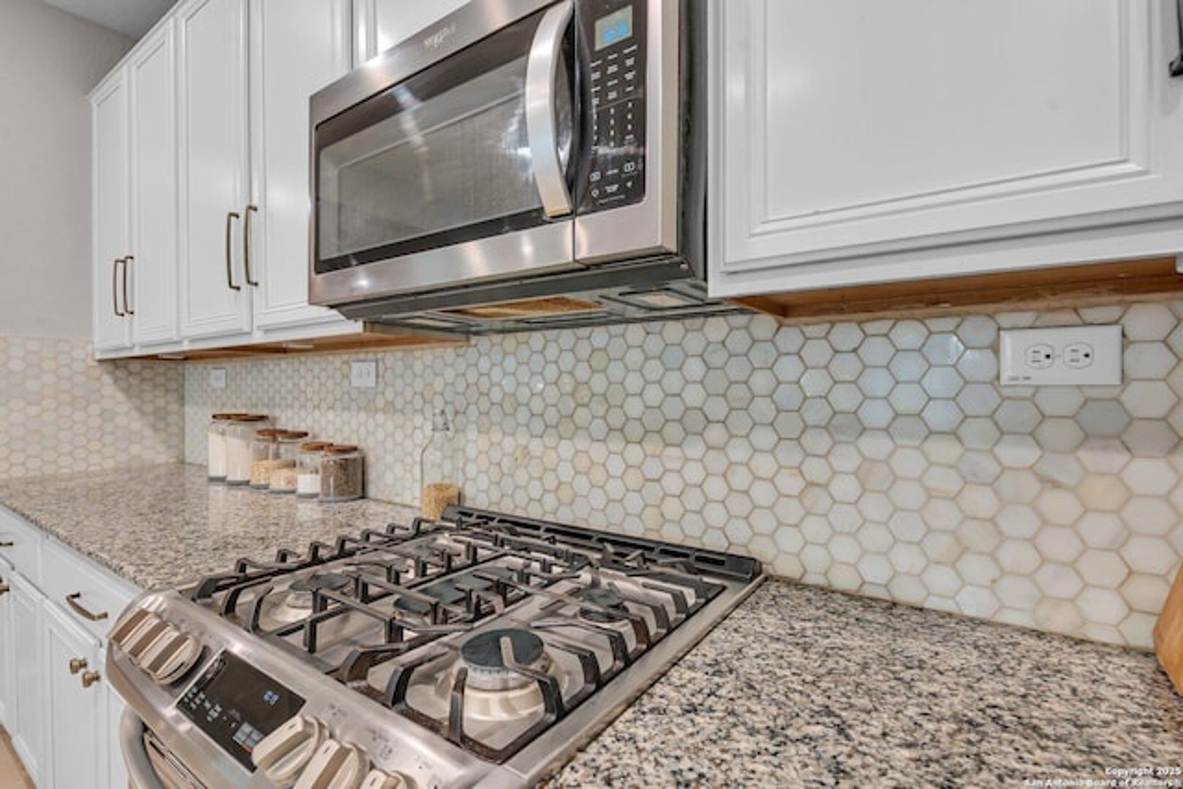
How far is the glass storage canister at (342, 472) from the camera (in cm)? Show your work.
Edge pixels: (342, 444), (342, 501)
Physical size ≈ 16.5 cm
Size in the image = 501 - 444 = 57 px
Focal length ≈ 570 px
Distance from the camera = focal length * physical size / size in the image = 570 * 16.5 / 57 = 165.0 cm
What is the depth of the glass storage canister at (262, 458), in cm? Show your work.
Edge pixels: (267, 427), (256, 488)
Physical size ≈ 20.3 cm
Size in the image = sqrt((267 - 256)^2 + (488 - 427)^2) = 62 px
Distance from the camera = focal length * physical size / size in the image = 570 * 20.3 / 62 = 186.6 cm
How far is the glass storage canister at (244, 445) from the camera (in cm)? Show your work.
Edge pixels: (255, 414), (227, 483)
Physical size ≈ 25.0 cm
Size in the image = sqrt((255 - 227)^2 + (483 - 414)^2) = 74 px
Distance from the camera = focal length * physical size / size in the image = 570 * 25.0 / 74 = 192.6 cm
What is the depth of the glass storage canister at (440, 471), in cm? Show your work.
Edge pixels: (436, 410), (440, 517)
Physical size ≈ 27.5 cm
Size in the image = sqrt((440 - 436)^2 + (517 - 410)^2) = 107 px
Distance from the camera = focal length * physical size / size in the image = 570 * 27.5 / 107 = 146.5 cm
